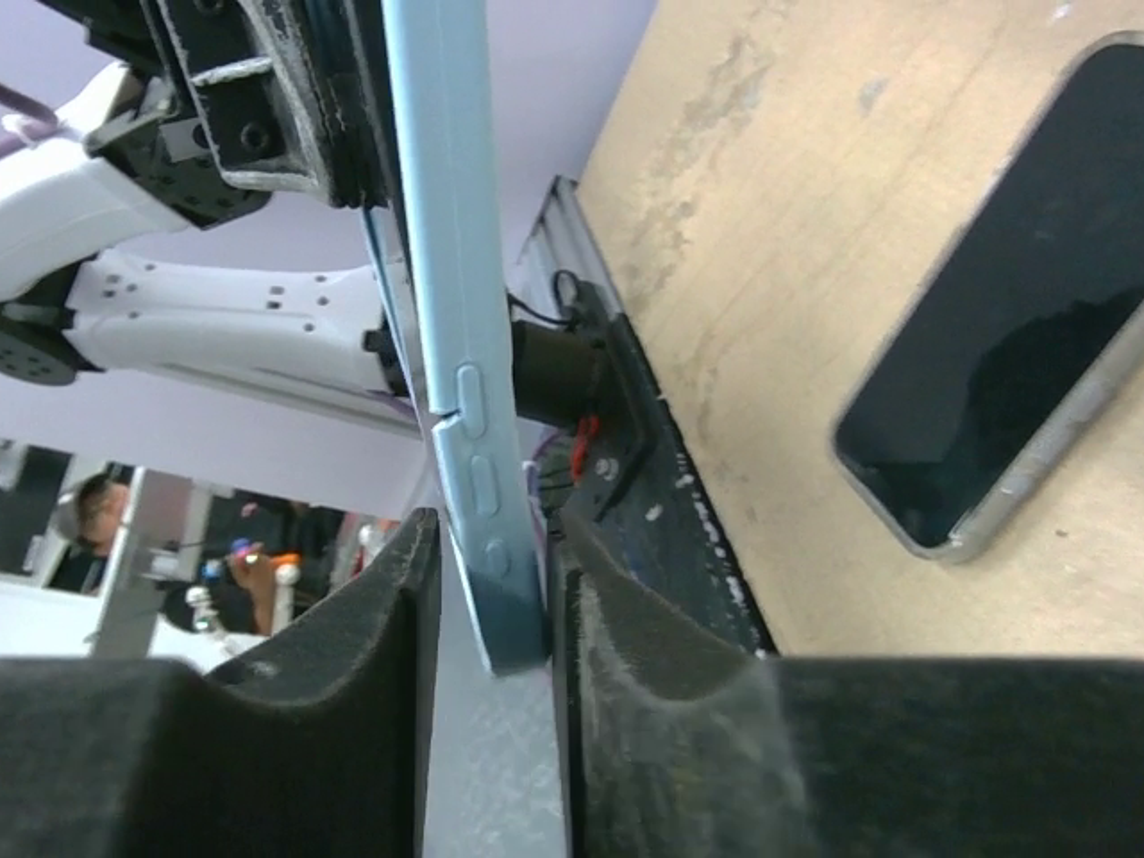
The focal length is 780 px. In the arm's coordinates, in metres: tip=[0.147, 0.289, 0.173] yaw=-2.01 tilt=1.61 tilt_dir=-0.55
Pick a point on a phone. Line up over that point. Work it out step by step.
Phone: at (1101, 236)
Spot straight below the gripper: (1111, 665)
Error right in the picture: about 0.066 m
Error up in the picture: about 0.090 m
Picture right, in the arm's axes = (cos(yaw), sin(yaw)) = (cos(-2.01), sin(-2.01)) = (-0.425, -0.905)
Picture up, in the arm's axes = (-sin(yaw), cos(yaw)) = (0.905, -0.425)
Move = error right * picture right + error up * picture up = 0.066 * (-0.425, -0.905) + 0.090 * (0.905, -0.425) = (0.053, -0.098) m
New position = tip + move = (0.147, 0.289) + (0.053, -0.098) = (0.200, 0.191) m
Length of the move = sqrt(0.053^2 + (-0.098)^2) = 0.111 m
Already lined up (within 0.02 m)? 0.111 >= 0.02, so no
